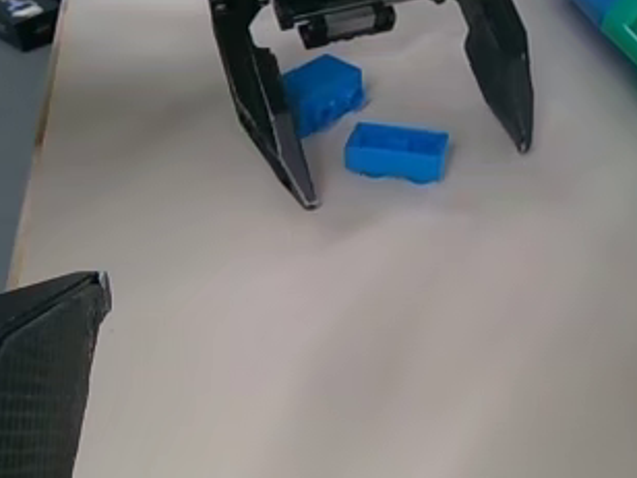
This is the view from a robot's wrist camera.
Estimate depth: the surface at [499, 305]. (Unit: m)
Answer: 0.222 m
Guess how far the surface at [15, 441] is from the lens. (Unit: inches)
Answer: 2.9 in
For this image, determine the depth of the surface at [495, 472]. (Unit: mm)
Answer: 183 mm
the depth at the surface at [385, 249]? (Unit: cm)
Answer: 24.4 cm
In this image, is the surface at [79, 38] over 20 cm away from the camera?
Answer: Yep
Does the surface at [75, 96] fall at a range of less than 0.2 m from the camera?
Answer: Nope
